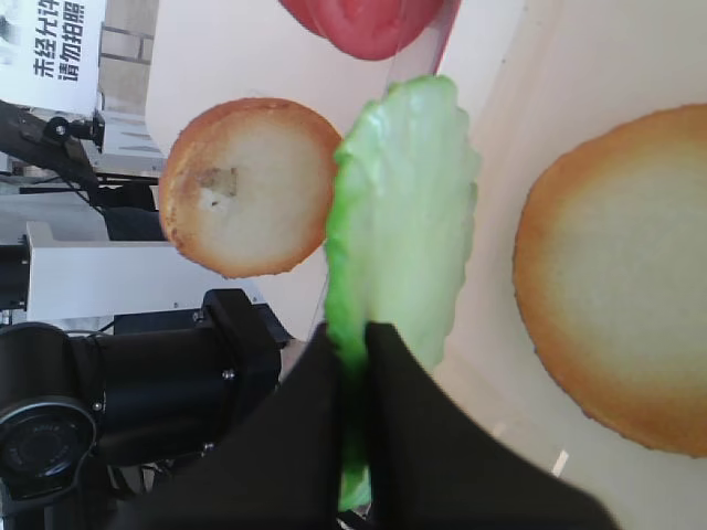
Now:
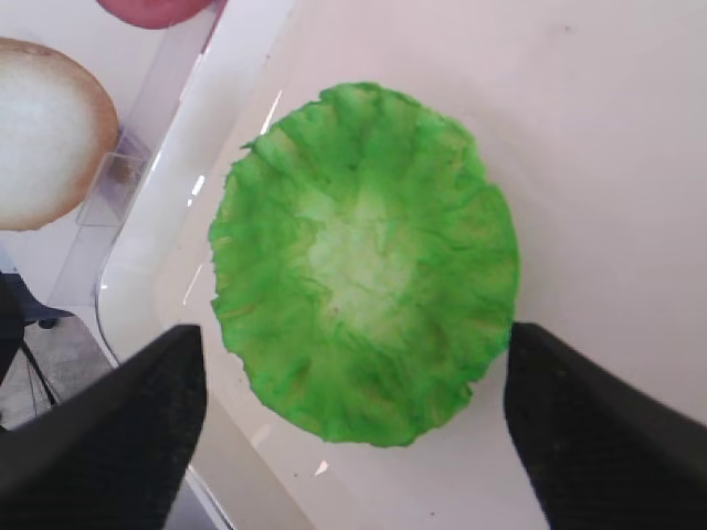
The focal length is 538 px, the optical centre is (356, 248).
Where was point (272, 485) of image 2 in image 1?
out of view
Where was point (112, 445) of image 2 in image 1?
on the gripper
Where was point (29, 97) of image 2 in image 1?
[274, 149]
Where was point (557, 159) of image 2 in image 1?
out of view
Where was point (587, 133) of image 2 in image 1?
out of view
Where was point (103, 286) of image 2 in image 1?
hidden
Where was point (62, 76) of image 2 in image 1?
[300, 124]
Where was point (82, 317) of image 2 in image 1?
hidden
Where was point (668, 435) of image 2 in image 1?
on the gripper
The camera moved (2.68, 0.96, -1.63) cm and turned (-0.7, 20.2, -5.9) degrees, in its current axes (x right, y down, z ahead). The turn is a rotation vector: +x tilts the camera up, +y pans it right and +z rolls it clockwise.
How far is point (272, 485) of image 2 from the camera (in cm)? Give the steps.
In image 1: out of view, so can't triangulate
Depth ≈ 21.9 cm
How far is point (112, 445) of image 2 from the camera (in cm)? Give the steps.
In image 1: it moves with the camera, so can't triangulate
Depth ≈ 7.9 cm
